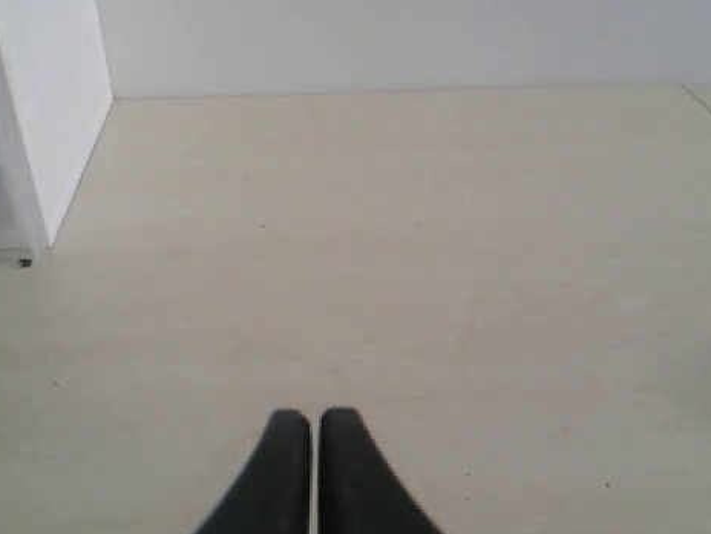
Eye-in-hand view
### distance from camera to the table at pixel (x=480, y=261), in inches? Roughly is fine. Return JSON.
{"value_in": 18}

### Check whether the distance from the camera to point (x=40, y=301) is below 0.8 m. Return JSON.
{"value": true}

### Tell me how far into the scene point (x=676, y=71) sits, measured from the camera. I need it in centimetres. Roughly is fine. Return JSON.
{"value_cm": 69}

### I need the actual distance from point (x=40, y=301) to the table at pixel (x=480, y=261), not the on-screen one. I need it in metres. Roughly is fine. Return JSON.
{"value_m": 0.26}

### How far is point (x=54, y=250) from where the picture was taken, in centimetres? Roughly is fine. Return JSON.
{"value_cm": 47}

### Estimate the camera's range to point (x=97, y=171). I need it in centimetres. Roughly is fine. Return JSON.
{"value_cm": 56}

